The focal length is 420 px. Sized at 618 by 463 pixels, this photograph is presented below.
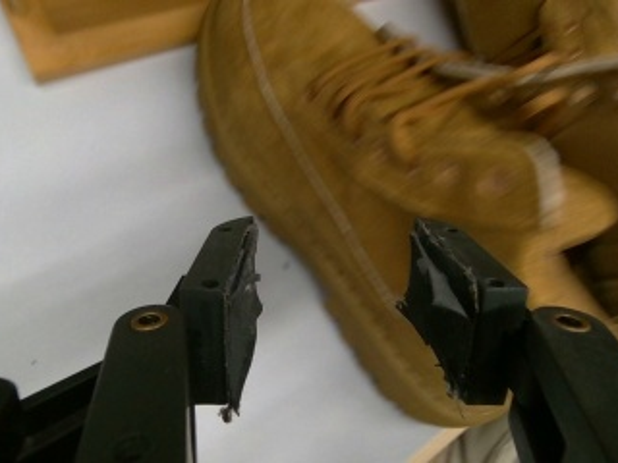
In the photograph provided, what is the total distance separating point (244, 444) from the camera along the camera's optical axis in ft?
0.69

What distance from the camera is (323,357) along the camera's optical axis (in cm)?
23.7

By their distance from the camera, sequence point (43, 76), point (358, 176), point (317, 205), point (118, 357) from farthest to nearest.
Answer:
point (43, 76) > point (317, 205) > point (358, 176) > point (118, 357)

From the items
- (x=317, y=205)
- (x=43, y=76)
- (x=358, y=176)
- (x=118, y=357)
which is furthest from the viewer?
(x=43, y=76)

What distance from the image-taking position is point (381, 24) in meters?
0.33

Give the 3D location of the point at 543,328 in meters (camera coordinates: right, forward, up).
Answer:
(0.038, 0.068, -0.016)

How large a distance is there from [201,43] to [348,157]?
12.7cm

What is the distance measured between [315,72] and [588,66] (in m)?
0.11

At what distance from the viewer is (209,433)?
0.685 ft

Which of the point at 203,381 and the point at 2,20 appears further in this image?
the point at 2,20

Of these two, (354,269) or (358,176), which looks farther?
(354,269)

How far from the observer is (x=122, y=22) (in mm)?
247

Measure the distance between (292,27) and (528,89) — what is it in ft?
0.37

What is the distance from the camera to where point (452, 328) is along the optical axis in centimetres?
8.5

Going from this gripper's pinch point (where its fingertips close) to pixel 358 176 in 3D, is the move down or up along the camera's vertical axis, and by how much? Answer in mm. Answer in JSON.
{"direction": "up", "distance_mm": 30}

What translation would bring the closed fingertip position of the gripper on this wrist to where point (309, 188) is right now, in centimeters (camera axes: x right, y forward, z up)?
(-0.7, 8.3, 2.8)

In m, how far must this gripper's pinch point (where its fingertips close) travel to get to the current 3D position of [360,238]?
0.07

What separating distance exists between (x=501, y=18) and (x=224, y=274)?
0.961ft

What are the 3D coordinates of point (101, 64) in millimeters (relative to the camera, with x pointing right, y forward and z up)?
(-123, 243, 99)

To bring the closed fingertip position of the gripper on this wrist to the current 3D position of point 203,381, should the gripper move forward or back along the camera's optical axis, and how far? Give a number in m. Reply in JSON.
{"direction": "back", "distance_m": 0.037}

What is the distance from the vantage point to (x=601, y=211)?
0.15 meters

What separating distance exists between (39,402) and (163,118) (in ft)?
0.71

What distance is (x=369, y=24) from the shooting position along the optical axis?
0.713ft

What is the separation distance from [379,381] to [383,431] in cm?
2.8

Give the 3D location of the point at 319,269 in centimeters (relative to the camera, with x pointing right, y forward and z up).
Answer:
(0.6, 22.9, -2.1)

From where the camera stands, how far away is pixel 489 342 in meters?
0.08

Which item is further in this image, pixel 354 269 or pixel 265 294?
pixel 265 294
